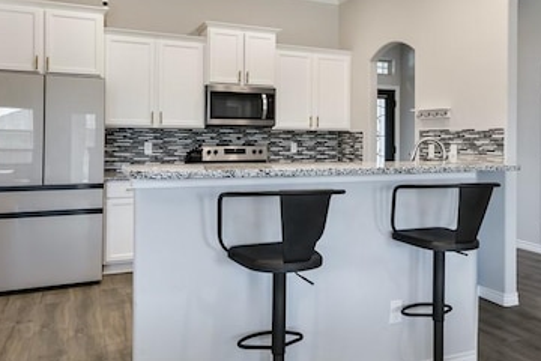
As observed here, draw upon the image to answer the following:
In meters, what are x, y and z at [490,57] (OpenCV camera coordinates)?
(1.71, -0.95, 3.73)

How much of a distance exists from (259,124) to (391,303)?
2941 mm

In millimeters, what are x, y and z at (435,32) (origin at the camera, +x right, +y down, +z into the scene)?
(1471, -1323, 4329)

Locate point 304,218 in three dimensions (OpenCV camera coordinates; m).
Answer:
(0.13, 0.14, 1.96)

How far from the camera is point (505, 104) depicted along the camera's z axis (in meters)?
3.61

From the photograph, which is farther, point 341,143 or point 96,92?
point 341,143

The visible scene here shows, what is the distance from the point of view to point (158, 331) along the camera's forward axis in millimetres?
2192

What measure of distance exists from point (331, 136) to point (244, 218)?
12.9ft

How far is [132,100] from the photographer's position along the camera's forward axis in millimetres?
4927

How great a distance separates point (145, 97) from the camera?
4.96 meters

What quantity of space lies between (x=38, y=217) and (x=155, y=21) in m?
2.29

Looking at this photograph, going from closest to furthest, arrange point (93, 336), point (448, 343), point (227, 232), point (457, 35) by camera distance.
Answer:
1. point (227, 232)
2. point (448, 343)
3. point (93, 336)
4. point (457, 35)

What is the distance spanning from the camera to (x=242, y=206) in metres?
2.27

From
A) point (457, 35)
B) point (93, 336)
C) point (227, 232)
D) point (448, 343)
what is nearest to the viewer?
point (227, 232)

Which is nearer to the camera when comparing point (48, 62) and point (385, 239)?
point (385, 239)

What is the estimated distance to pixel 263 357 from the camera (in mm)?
2378

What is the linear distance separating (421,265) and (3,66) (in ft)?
11.9

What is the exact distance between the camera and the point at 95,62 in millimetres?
4500

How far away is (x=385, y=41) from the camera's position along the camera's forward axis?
16.7ft

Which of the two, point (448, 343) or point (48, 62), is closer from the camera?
point (448, 343)

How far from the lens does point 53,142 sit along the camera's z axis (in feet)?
14.0

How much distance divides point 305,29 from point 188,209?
168 inches

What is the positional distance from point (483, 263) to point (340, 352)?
1.99 metres
